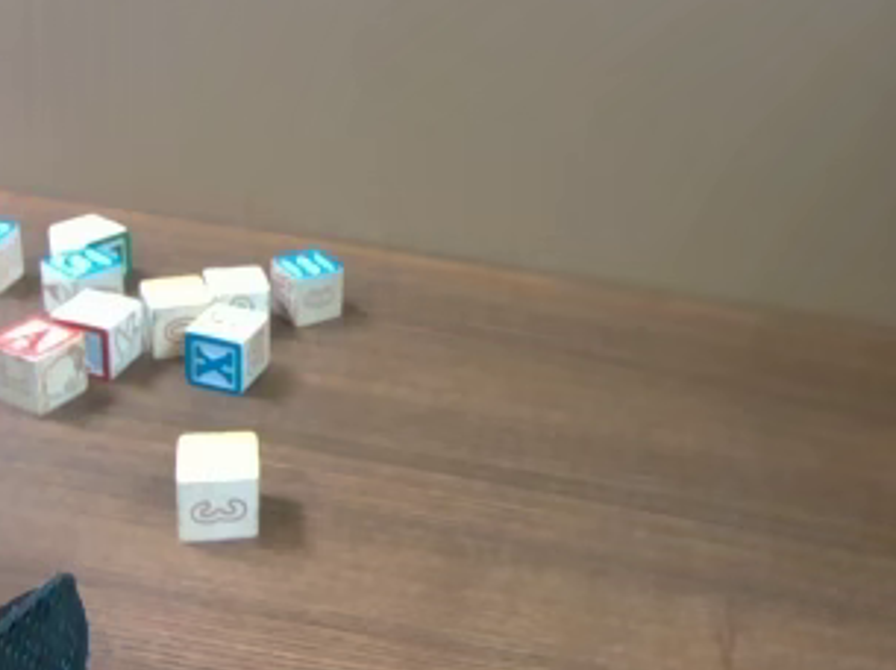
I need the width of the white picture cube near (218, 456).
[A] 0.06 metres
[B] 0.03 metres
[B]

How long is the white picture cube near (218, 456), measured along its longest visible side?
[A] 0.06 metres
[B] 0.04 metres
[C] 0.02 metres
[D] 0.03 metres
[B]

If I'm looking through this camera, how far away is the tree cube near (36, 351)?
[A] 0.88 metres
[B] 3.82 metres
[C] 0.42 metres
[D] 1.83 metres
[C]

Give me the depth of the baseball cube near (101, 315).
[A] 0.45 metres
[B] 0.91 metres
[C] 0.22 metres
[A]

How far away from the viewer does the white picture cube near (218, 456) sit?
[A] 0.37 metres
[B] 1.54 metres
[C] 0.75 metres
[A]

